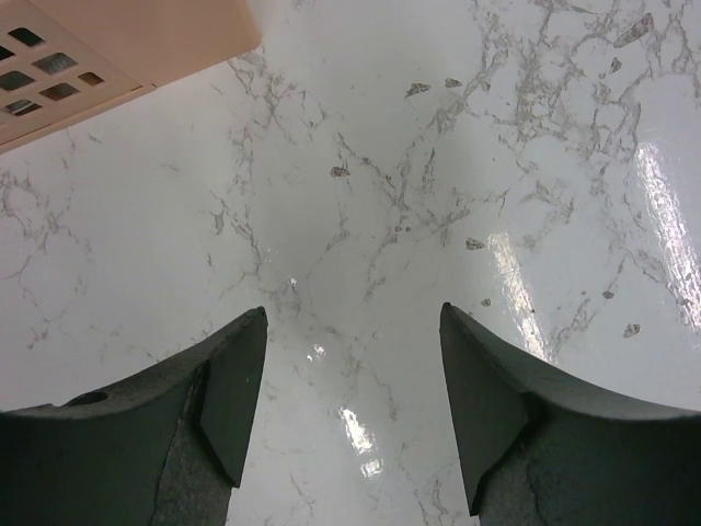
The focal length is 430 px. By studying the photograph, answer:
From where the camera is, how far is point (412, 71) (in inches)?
9.32

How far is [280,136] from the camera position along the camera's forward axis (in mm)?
237

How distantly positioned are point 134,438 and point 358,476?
211 millimetres

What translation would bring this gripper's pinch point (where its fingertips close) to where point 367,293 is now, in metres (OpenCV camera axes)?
(0.008, -0.002, 0.092)

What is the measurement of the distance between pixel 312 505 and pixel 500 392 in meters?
0.203

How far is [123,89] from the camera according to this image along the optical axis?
22.5 cm

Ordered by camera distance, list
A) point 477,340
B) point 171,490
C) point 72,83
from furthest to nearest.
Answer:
point 72,83, point 477,340, point 171,490

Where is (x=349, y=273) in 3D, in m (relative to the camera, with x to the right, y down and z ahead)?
(-0.004, 0.005, 0.241)

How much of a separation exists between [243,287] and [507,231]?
0.497 feet

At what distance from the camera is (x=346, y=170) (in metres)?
0.239

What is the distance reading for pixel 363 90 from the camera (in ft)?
0.777

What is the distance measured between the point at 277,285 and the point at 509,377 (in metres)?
0.173

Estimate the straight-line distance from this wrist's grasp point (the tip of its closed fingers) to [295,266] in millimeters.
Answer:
98

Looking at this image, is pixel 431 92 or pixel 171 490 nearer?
pixel 171 490

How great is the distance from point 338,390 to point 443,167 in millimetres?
139

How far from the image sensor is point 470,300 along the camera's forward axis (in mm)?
242

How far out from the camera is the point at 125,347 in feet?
0.792

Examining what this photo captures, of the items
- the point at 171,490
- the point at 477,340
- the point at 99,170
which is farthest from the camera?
the point at 99,170

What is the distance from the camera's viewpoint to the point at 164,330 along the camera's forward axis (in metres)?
0.241

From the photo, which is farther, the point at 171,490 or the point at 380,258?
the point at 380,258

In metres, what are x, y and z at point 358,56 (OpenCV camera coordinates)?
(0.001, -0.115, 0.236)

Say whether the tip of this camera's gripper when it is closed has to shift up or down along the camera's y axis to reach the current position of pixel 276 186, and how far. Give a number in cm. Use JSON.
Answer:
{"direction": "up", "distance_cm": 6.2}

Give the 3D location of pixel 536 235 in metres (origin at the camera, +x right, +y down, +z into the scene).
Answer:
(0.101, -0.016, 0.241)

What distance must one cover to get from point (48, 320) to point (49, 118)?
0.111 metres

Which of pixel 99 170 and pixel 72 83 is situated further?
pixel 99 170

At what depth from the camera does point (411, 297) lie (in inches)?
9.52

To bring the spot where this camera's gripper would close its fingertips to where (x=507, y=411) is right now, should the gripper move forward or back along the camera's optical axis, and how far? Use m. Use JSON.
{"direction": "back", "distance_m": 0.065}
